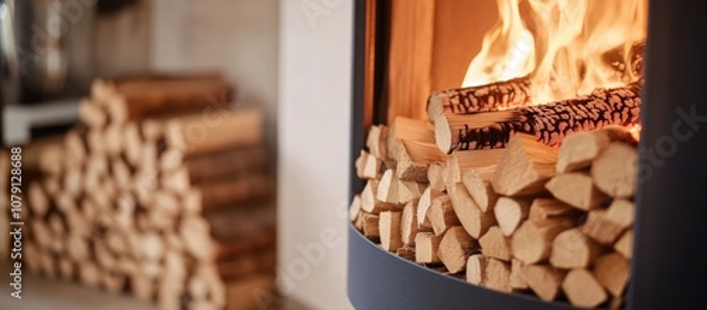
distance from camera to the burning log at pixel (x=518, y=89) (centimeters)? Answer in a sentence. The distance between the lens and the burning log at pixel (x=518, y=89) is 167 cm.
